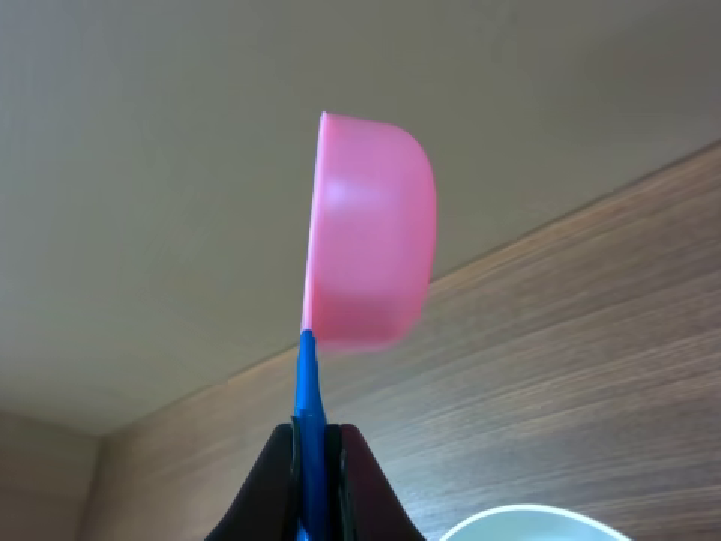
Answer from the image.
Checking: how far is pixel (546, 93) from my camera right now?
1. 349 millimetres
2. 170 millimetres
1
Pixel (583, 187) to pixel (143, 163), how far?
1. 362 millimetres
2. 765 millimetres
1
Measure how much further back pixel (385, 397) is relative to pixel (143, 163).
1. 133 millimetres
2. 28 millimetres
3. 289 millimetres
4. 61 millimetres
1
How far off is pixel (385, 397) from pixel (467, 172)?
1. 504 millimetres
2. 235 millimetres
2
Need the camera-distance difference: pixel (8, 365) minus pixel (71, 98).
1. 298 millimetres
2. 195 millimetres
1
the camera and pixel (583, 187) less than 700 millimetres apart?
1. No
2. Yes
2
